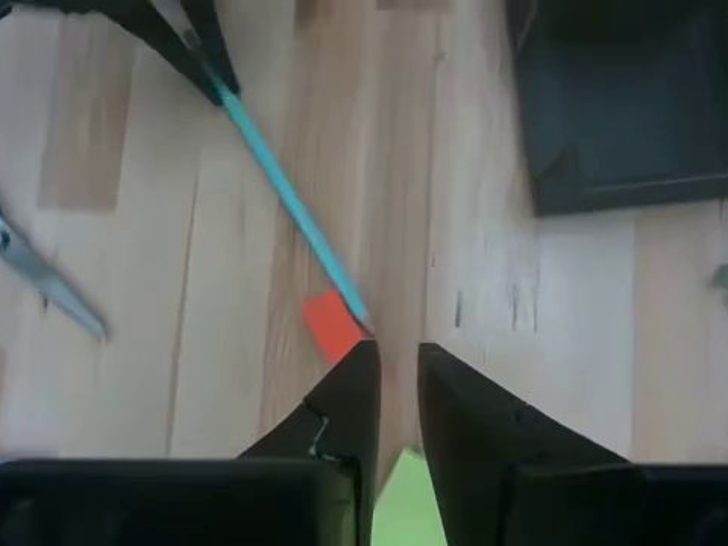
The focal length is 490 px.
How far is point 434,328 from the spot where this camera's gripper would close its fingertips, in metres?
0.134

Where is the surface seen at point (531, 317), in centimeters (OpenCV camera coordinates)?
(8.0, 2.1, 23.8)

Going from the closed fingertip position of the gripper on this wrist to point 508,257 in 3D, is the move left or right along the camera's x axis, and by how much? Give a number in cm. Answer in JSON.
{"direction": "right", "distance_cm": 6.2}

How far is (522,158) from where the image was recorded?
0.807 ft

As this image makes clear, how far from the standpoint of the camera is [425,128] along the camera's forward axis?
251mm

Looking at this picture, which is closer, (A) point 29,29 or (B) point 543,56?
(B) point 543,56

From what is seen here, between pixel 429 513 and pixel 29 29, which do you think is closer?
pixel 429 513

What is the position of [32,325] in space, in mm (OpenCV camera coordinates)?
(-176, 28, 255)

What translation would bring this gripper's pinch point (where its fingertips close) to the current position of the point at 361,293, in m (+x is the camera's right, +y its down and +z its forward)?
(-0.009, -0.009, 0.135)

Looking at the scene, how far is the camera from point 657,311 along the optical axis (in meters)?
0.234

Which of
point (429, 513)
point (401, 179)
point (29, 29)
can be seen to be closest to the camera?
point (429, 513)

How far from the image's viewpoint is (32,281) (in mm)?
255

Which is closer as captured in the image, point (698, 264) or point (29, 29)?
point (698, 264)

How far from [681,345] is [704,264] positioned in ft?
0.130

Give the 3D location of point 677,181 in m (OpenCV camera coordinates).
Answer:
(0.127, -0.037, 0.201)

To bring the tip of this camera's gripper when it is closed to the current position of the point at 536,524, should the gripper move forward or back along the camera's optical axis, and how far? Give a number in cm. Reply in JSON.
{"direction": "back", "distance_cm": 5.6}

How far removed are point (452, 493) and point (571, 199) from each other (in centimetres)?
18.0

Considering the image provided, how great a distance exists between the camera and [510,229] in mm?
243

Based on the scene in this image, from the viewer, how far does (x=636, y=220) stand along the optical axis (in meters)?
0.239

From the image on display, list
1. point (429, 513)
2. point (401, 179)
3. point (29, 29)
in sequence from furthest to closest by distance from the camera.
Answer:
point (29, 29), point (401, 179), point (429, 513)

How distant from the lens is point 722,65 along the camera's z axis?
0.786 feet

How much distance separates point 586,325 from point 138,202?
23.5 cm

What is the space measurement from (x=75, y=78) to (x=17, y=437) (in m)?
0.196

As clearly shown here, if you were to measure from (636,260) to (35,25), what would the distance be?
0.347 meters

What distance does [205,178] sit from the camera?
257 mm

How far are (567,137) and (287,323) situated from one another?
0.166 metres

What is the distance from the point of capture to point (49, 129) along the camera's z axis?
0.874 feet
